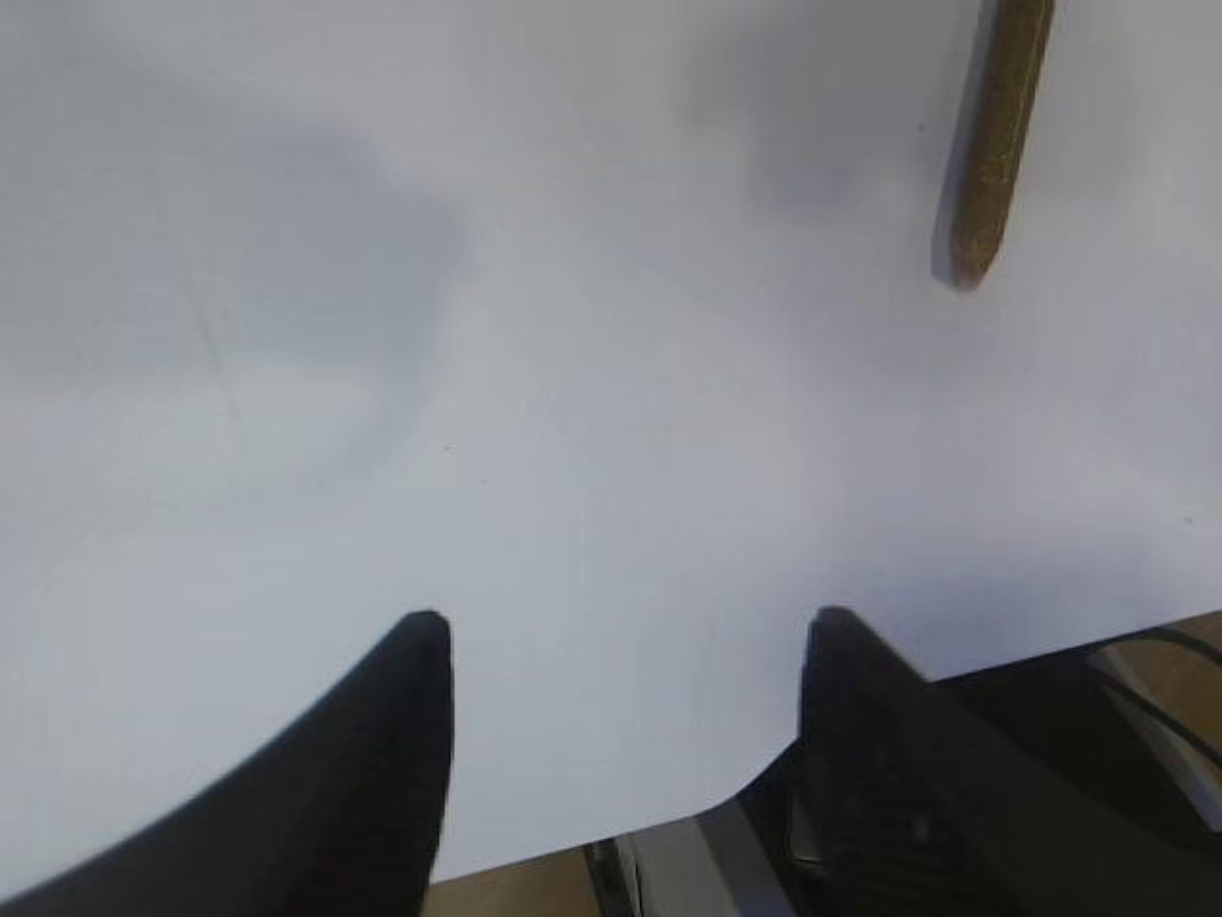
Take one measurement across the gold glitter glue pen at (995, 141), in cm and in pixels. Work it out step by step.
Real span ≈ 1.4 cm
Edges: (970, 137), (1022, 147)
Span in the image = √((1022 − 970)² + (147 − 137)²) = 53 px
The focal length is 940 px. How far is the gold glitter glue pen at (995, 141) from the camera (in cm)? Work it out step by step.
Distance from the camera = focal length × real span ÷ span in the image = 940 × 1.4 ÷ 53 = 24.8 cm
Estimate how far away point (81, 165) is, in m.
0.244
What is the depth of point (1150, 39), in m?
0.276
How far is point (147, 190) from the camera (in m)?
0.247
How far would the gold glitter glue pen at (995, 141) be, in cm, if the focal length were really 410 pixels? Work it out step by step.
Distance from the camera = focal length × real span ÷ span in the image = 410 × 1.4 ÷ 53 = 10.8 cm
